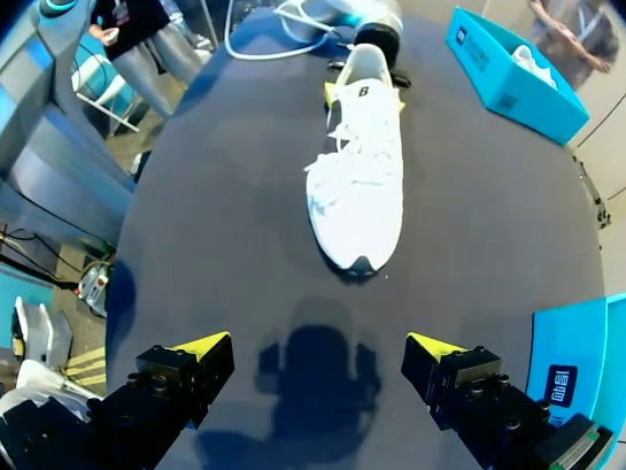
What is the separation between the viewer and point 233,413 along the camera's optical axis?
0.217m

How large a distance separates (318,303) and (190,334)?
164mm

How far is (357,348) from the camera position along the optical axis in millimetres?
239

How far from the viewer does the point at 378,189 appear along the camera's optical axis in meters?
0.221

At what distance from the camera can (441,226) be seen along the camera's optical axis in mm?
281

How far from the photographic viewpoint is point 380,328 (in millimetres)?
245

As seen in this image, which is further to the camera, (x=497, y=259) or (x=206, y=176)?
(x=206, y=176)

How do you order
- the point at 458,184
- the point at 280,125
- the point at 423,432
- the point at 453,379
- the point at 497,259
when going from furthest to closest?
the point at 280,125
the point at 458,184
the point at 497,259
the point at 423,432
the point at 453,379

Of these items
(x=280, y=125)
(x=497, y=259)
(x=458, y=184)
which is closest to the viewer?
(x=497, y=259)

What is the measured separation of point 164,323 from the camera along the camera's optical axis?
25.5 centimetres

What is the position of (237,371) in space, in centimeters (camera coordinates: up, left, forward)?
(-15.5, 8.8, 23.5)

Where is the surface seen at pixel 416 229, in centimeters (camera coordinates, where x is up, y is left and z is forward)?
(0.8, -12.8, 28.2)

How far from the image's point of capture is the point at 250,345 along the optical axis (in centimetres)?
24.6

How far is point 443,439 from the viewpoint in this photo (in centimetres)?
18.7

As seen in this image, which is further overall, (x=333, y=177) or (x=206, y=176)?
(x=206, y=176)

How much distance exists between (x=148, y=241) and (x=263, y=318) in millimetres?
207

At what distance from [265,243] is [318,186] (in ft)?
0.320

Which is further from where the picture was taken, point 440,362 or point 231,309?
point 231,309

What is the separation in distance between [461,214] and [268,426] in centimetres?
36.6

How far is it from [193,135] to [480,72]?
0.607 meters

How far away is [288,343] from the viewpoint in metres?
0.245

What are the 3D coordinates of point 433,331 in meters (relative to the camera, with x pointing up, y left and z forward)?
(-0.110, -0.140, 0.239)

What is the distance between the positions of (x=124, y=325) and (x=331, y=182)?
0.343m
